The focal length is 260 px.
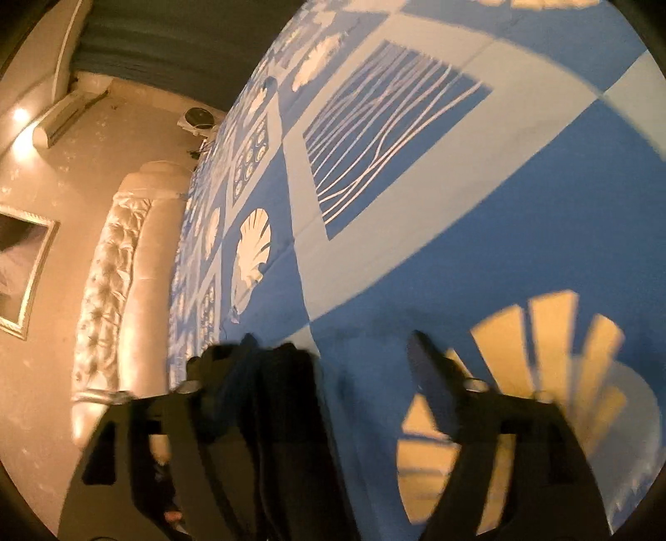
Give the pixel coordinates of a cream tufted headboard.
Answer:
(108, 291)

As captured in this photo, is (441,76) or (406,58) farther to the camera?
(406,58)

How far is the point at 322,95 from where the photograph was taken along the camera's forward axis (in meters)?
0.251

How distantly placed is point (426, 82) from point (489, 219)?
11.0 centimetres

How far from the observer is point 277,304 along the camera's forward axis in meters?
0.226

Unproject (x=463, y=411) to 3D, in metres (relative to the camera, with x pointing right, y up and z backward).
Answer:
(0.040, -0.044, -0.062)

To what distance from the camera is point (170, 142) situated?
77.13 inches

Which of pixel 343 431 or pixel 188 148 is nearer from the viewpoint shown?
pixel 343 431

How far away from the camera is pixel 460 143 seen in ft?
0.355

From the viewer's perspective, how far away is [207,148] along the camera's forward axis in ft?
5.526

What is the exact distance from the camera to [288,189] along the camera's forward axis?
257 millimetres

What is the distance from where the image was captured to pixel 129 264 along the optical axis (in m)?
1.104

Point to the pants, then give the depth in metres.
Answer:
(279,400), 0.130 metres

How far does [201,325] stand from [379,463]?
515 mm

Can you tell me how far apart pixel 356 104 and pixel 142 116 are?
3.208m

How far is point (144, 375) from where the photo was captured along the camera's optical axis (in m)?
0.854

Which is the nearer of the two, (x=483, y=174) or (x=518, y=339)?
(x=518, y=339)

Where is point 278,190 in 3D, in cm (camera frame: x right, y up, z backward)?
(-6.2, 8.9, -28.0)

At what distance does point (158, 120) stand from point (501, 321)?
10.741 feet
